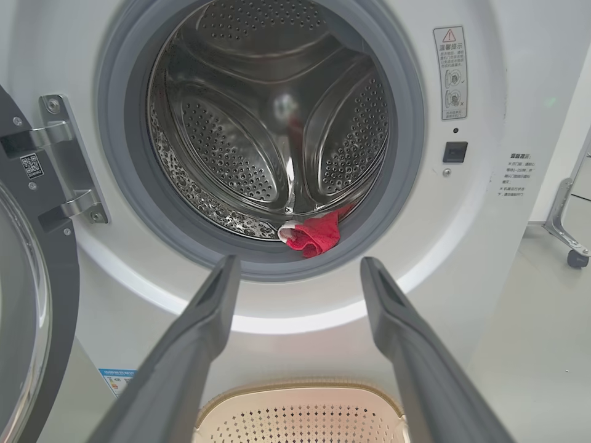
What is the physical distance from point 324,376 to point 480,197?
1.078 ft

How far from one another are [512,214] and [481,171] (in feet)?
0.200

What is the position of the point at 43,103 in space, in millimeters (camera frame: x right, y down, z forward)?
(-250, -117, 301)

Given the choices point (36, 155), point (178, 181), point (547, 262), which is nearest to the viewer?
point (36, 155)

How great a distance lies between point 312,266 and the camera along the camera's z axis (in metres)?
0.394

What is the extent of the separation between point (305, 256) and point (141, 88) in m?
0.267

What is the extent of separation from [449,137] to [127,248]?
0.401 meters

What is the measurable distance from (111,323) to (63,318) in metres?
0.122

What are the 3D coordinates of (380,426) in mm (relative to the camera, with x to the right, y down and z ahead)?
(134, 325, 451)

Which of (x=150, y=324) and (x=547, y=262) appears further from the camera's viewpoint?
(x=547, y=262)

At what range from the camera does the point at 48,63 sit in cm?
28.9

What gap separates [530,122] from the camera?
0.289 meters

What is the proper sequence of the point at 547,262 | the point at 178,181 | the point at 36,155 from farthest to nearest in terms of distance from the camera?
the point at 547,262 → the point at 178,181 → the point at 36,155

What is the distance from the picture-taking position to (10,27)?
0.268m

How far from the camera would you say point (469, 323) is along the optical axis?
388mm

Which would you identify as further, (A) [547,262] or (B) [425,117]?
(A) [547,262]

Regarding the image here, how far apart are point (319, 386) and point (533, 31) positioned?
1.584 feet

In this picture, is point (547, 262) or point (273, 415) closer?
point (273, 415)

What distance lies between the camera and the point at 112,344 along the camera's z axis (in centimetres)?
43.3

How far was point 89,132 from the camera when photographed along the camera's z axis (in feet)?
1.048

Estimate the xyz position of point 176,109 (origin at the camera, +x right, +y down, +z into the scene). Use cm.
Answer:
(-15.6, -14.7, 40.6)

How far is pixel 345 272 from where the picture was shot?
39.7cm

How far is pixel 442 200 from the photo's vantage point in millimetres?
342
